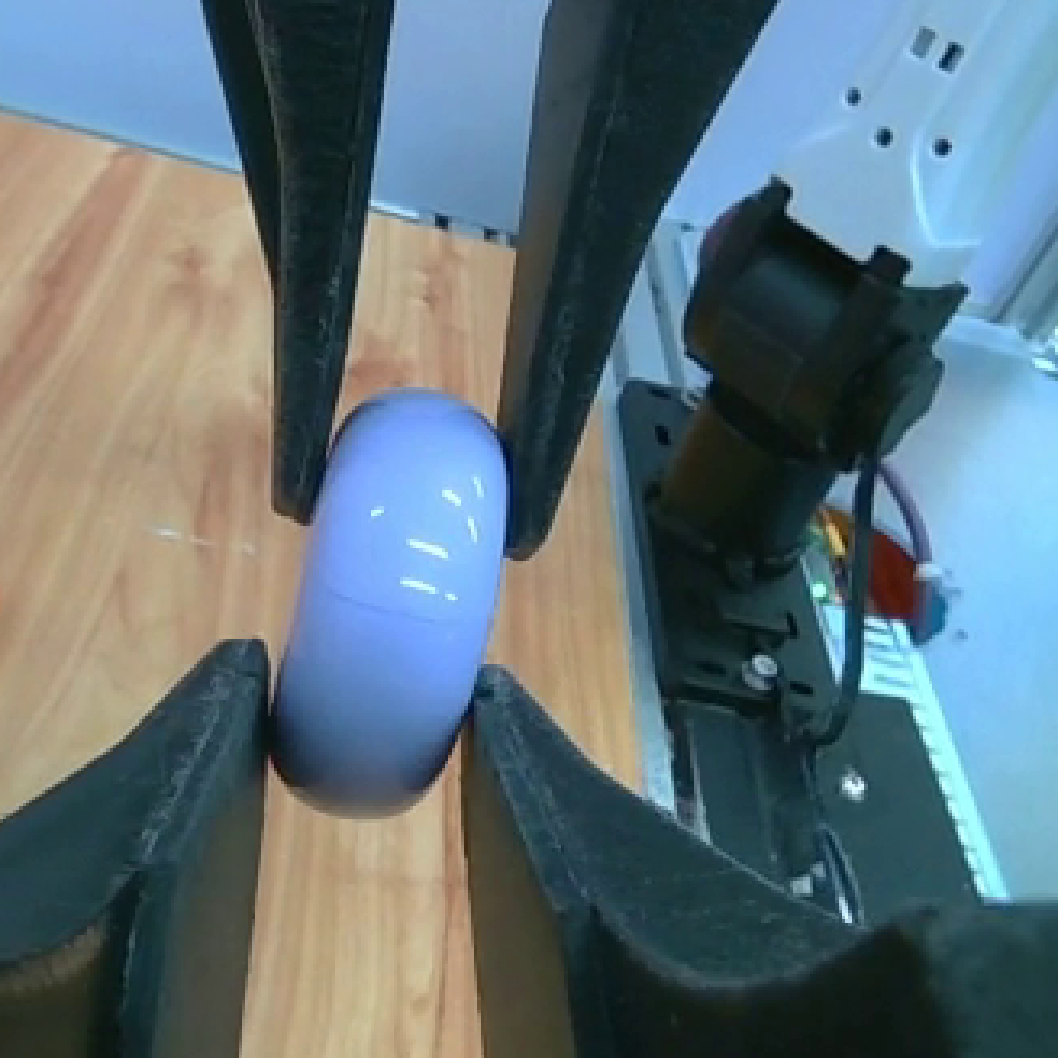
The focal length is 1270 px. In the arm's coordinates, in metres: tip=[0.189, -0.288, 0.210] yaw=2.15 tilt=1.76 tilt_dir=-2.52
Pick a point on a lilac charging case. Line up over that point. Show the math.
Lilac charging case: at (414, 508)
Where the gripper would land: (358, 677)
Error right in the image ≈ -0.001 m
Error up in the image ≈ -0.005 m, ignoring height (the point only appears above the landing spot because of the viewpoint)
Image right, in the arm's axes = (cos(yaw), sin(yaw)) = (cos(2.15), sin(2.15)) = (-0.547, 0.837)
Image up, in the arm's axes = (-sin(yaw), cos(yaw)) = (-0.837, -0.547)
Move = error right × image right + error up × image up = -0.001 × (-0.547, 0.837) + (-0.005) × (-0.837, -0.547) = (0.005, 0.002) m
New position = tip + move = (0.189, -0.288) + (0.005, 0.002) = (0.194, -0.286) m
Length of the move = √(0.005² + 0.002²) = 0.005 m
Lined up before the move (within 0.02 m)? 0.005 < 0.02, so yes
